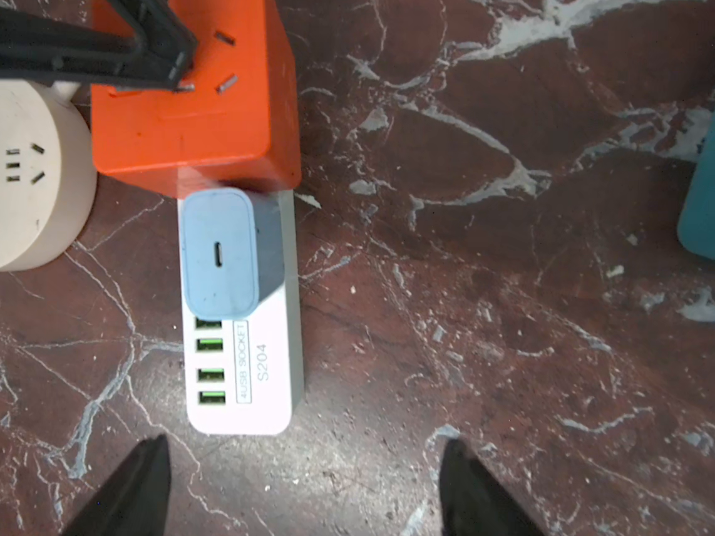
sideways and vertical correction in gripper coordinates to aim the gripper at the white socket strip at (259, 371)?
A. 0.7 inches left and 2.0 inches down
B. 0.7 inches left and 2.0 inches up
A
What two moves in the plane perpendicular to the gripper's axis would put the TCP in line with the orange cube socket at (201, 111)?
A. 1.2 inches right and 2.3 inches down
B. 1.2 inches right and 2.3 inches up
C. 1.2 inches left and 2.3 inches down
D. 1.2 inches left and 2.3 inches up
D
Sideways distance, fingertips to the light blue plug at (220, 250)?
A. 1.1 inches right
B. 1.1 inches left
B
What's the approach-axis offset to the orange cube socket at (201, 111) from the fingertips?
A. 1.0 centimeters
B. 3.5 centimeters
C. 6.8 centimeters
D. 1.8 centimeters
C
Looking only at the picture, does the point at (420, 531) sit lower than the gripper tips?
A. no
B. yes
B
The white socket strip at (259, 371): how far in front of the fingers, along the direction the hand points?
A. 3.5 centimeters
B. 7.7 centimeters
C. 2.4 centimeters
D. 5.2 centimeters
B
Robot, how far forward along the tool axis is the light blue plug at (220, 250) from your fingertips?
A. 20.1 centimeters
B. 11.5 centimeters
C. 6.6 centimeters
C
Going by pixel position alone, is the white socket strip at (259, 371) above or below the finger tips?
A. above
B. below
A
